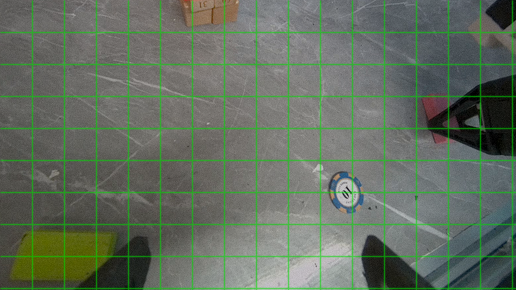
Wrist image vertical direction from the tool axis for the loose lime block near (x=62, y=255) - down
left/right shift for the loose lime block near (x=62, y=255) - left by 14.4 cm
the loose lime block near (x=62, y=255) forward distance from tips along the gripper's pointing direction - 4.8 cm
